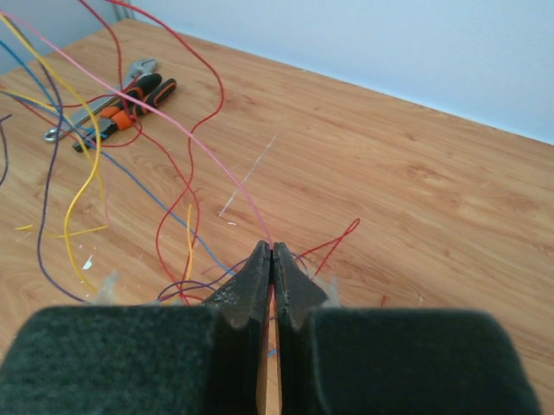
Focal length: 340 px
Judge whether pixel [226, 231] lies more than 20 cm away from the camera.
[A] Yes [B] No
A
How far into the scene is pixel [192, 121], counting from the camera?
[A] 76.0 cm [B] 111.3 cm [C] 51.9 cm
C
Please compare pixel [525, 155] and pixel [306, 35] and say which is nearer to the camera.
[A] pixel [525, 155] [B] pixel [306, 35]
A
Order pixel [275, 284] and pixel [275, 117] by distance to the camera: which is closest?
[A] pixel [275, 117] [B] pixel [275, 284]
B
